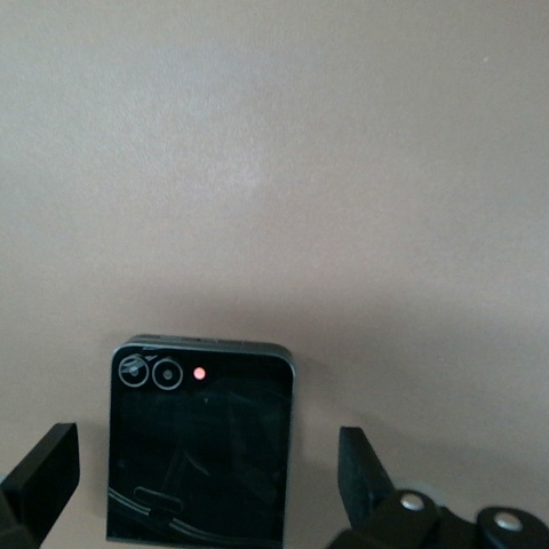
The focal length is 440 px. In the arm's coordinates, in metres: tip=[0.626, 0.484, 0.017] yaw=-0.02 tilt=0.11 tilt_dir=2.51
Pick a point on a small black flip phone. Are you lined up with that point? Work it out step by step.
Small black flip phone: pixel (199, 440)
Where the gripper would land: (215, 429)
Gap right in the picture ~ -0.006 m
Gap up in the picture ~ -0.005 m
Picture right, in the arm's axes = (cos(yaw), sin(yaw)) = (cos(-0.02), sin(-0.02)) = (1.000, -0.020)
Picture up, in the arm's axes = (-sin(yaw), cos(yaw)) = (0.020, 1.000)
Move = gap right * picture right + gap up * picture up = -0.006 * (1.000, -0.020) + (-0.005) * (0.020, 1.000) = (-0.006, -0.005) m
New position = tip + move = (0.626, 0.484) + (-0.006, -0.005) = (0.620, 0.479) m
Distance to move = sqrt((-0.006)**2 + (-0.005)**2) = 0.008 m
Lined up (within 0.02 m)? 0.008 < 0.02, so yes
